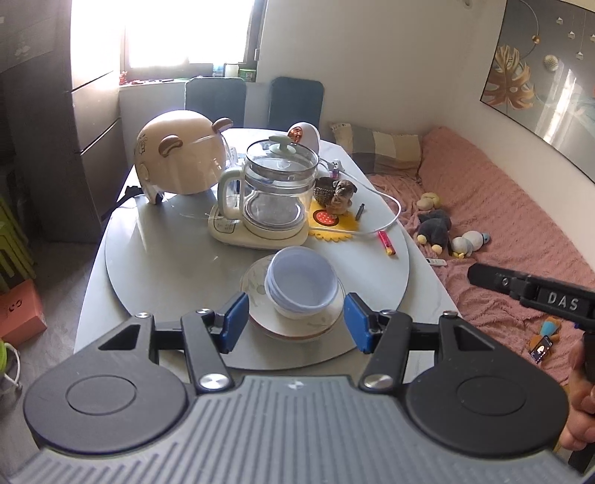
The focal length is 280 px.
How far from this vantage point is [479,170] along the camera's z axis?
61.46 inches

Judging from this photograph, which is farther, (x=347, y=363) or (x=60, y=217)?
(x=60, y=217)

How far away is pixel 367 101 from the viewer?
71.12 inches

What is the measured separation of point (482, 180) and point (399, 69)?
0.962 metres

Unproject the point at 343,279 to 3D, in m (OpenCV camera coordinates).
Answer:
(0.107, 0.093, 0.622)

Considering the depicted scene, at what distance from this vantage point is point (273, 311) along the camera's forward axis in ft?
1.648

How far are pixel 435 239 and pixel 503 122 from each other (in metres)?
1.072

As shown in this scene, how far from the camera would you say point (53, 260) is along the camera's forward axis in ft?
4.321

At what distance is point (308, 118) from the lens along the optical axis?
5.827ft

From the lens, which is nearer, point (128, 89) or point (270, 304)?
point (270, 304)

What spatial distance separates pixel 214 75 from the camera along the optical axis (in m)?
1.539

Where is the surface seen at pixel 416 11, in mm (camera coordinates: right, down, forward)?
(846, -1578, 1361)

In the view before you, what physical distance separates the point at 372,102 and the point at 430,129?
0.591 meters

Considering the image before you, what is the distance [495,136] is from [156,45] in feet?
7.803

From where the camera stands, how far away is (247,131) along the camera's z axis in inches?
47.09

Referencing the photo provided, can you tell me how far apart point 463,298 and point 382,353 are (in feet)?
4.406

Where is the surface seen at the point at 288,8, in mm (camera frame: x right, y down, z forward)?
(-44, -1393, 1309)

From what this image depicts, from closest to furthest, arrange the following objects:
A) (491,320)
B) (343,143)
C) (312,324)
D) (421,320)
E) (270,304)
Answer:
(312,324), (270,304), (421,320), (491,320), (343,143)

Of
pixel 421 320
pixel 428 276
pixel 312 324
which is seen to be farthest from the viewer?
pixel 428 276

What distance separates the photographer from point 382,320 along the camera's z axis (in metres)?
0.106

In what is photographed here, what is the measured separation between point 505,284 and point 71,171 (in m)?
1.711

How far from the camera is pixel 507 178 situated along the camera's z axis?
4.564 ft

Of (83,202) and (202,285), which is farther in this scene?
(83,202)
